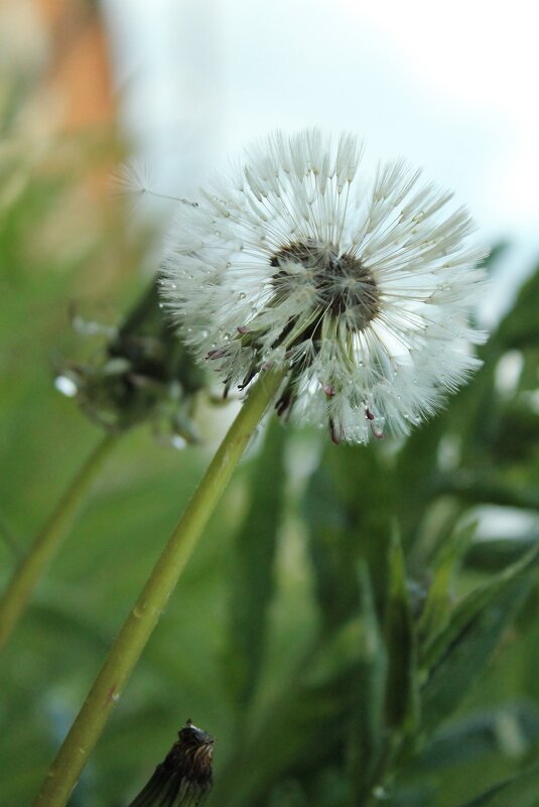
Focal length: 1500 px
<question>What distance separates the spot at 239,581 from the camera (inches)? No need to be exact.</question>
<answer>Roughly 12 inches.</answer>
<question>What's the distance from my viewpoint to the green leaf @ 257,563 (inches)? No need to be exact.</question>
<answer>I'd say 12 inches.</answer>
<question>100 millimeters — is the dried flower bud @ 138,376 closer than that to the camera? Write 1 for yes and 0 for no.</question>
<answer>0</answer>
